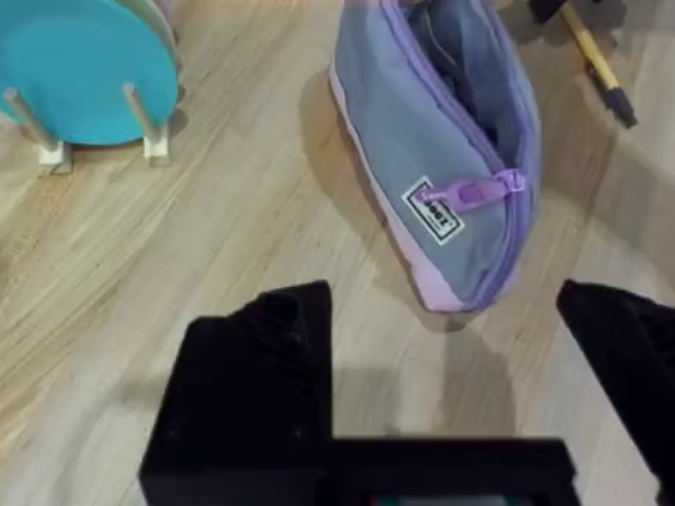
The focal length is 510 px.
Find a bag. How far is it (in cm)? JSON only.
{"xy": [428, 79], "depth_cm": 28.0}
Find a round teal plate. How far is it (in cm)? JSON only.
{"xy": [62, 49], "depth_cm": 29.0}
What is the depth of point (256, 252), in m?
0.348
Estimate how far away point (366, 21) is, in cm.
30.1
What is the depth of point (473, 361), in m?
0.335
